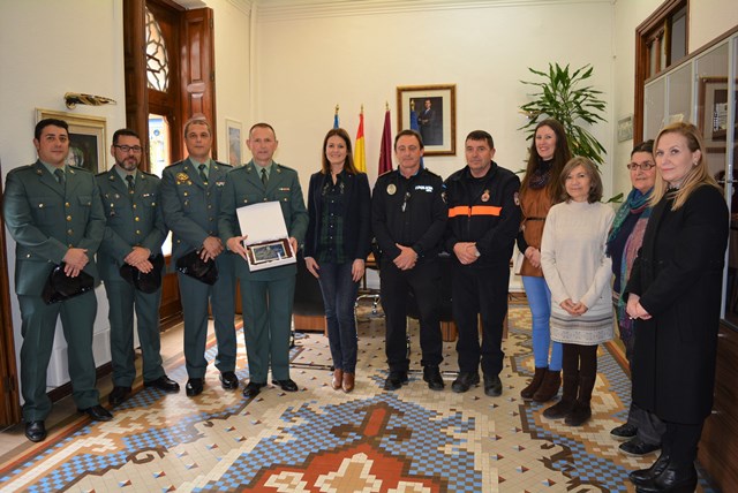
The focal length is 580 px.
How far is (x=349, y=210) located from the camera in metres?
3.42

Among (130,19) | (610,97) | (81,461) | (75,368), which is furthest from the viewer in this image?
(610,97)

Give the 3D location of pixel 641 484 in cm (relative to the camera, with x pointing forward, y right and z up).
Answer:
(233, 110, -96)

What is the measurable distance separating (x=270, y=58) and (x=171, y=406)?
464 cm

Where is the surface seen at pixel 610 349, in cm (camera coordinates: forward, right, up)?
(434, 181, -78)

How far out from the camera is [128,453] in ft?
9.02

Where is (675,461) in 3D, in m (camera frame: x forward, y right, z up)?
(2.24, 1.19, -0.83)

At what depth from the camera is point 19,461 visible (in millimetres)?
2691

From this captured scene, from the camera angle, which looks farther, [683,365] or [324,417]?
[324,417]

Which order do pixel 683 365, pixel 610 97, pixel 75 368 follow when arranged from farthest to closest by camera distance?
1. pixel 610 97
2. pixel 75 368
3. pixel 683 365

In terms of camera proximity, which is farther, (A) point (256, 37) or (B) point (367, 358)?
(A) point (256, 37)

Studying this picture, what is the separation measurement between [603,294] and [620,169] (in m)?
3.24

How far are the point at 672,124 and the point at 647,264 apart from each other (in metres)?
0.54

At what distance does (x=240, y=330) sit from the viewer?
16.6ft

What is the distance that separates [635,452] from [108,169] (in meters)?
3.45

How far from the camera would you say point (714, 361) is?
7.13 feet

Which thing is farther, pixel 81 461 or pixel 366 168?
pixel 366 168

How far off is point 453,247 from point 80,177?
2.09 metres

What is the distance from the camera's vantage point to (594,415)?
314cm

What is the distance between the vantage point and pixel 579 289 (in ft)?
9.64

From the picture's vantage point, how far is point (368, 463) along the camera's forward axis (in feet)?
8.57

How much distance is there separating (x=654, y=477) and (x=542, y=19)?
517 cm

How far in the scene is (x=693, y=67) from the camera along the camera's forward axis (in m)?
2.85
